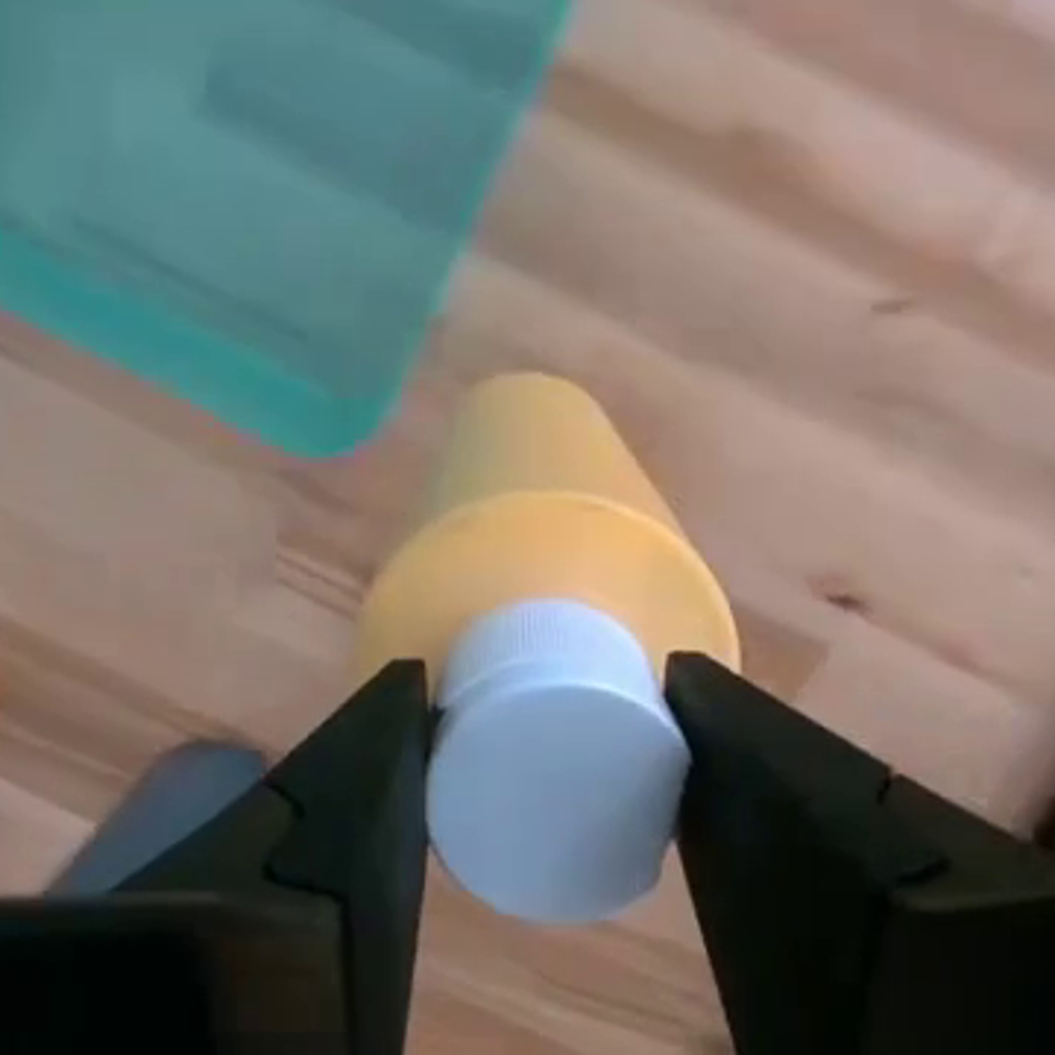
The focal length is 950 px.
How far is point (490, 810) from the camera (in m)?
0.087
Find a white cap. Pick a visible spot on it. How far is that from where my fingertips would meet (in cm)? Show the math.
Where the fingertips would meet: pixel (558, 687), depth ~ 10.9 cm
White cap: pixel (561, 751), depth ~ 8.6 cm
Ahead = object depth - fingertip depth = 8.6 - 10.9 = -2.3 cm
Right of the fingertips ~ -0.2 cm
Down from the fingertips ~ 0.2 cm
Distance = sqrt(ahead**2 + right**2 + down**2) = sqrt((-2.3)**2 + (-0.2)**2 + 0.2**2) = 2.3 cm
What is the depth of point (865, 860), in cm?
6.1
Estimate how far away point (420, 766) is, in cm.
8.7
